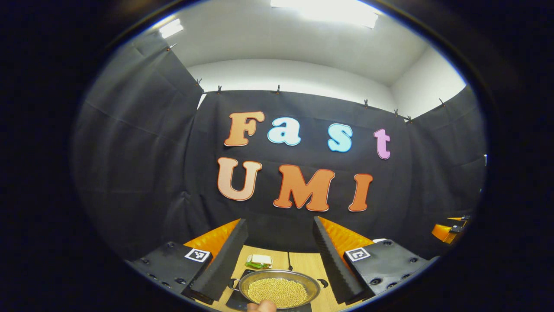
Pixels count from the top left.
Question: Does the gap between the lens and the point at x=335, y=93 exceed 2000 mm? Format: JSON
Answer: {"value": false}

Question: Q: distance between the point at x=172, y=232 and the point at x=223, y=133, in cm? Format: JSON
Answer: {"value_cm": 86.2}

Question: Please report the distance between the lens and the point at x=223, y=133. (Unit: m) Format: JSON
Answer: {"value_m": 0.860}

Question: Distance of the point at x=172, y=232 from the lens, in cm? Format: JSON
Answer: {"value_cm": 58.3}

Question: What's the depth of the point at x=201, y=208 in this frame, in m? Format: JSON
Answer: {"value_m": 0.839}

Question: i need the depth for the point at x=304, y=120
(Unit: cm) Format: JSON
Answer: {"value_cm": 82.9}

